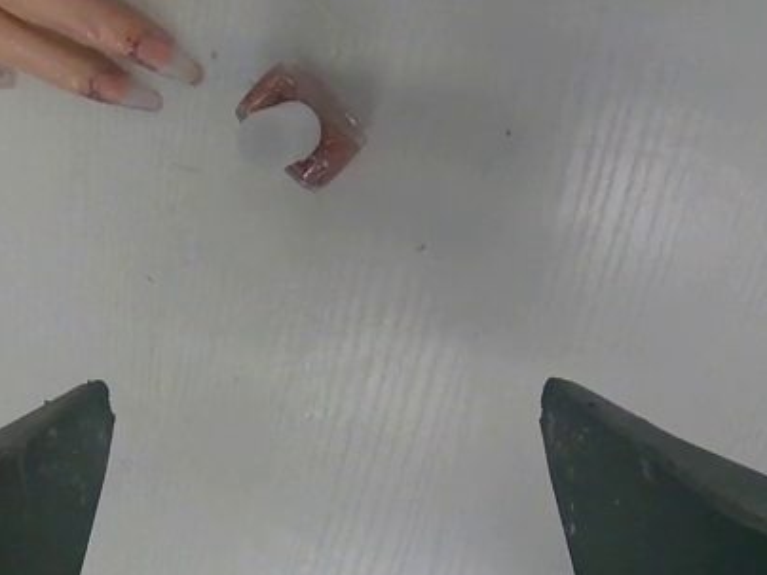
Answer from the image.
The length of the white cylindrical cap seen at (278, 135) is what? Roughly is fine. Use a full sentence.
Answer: The actual length of the white cylindrical cap seen at (278, 135) is close to 25 millimeters.
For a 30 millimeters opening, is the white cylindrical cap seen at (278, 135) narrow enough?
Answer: yes
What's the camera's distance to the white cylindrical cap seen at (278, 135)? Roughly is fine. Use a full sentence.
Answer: Seen from the camera, the white cylindrical cap seen at (278, 135) lies at a depth of 208 millimeters.
